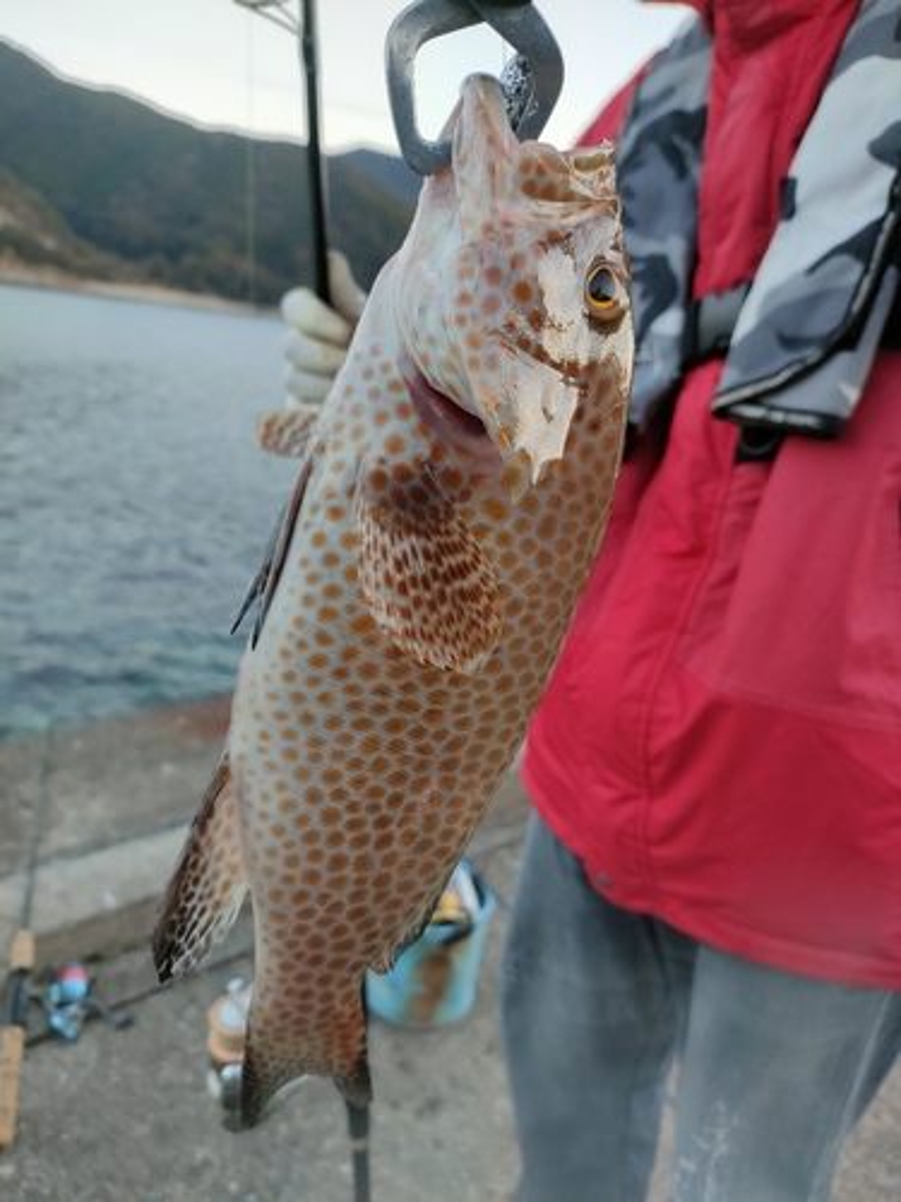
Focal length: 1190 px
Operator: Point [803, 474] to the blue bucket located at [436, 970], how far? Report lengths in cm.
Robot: Approx. 102.5 cm.
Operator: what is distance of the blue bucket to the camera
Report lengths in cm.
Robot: Approx. 167.9 cm.
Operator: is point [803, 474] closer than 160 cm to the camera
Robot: Yes.
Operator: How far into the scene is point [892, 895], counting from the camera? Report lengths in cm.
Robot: Approx. 90.9 cm.
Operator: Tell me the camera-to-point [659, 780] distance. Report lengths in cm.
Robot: Approx. 99.5 cm.
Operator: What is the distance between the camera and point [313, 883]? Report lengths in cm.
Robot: Approx. 84.2 cm.
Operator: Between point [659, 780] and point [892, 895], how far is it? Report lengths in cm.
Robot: Approx. 19.9 cm.
